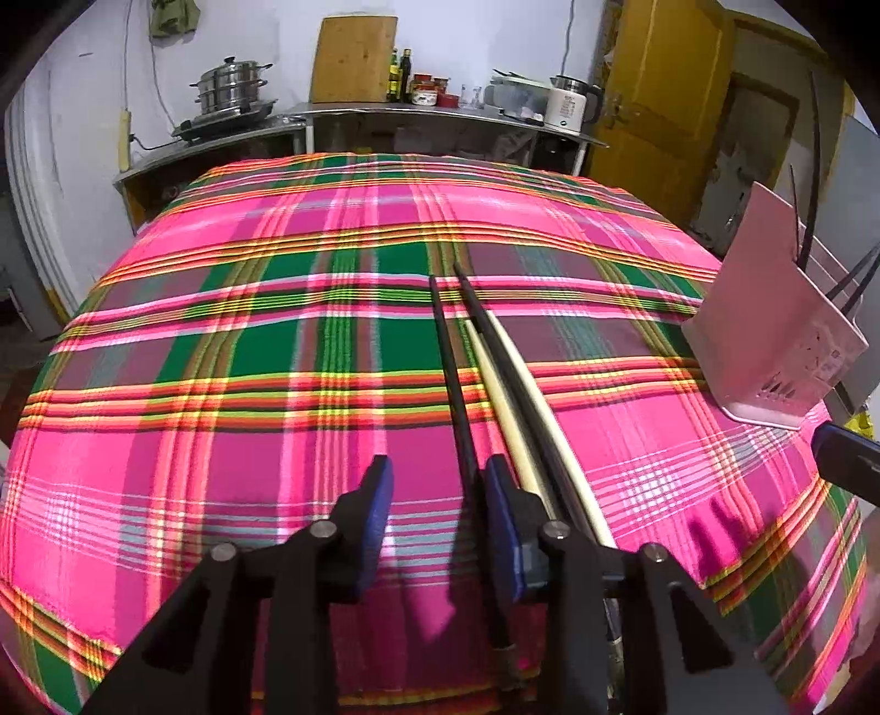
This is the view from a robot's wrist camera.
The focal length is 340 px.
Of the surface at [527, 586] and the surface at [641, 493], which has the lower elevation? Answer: the surface at [641, 493]
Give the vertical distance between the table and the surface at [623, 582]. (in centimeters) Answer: 4.6 cm
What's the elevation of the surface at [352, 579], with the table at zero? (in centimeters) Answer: 4.1 cm
